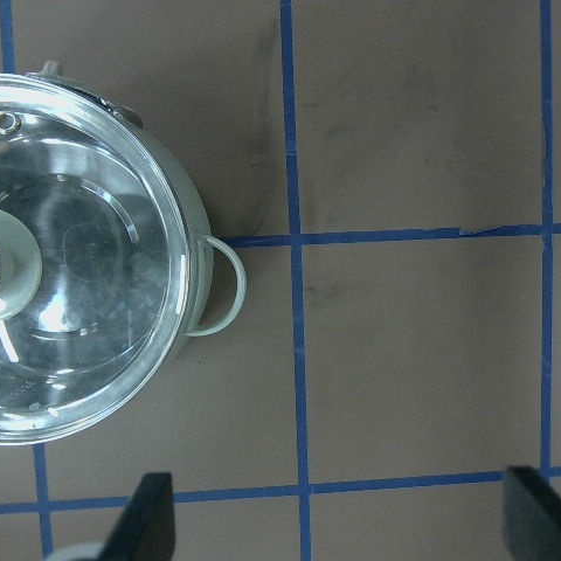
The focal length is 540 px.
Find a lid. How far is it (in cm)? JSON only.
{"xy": [53, 260], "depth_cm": 38.9}
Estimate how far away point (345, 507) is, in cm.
52.1
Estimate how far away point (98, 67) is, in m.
0.469
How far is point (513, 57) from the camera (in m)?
0.490
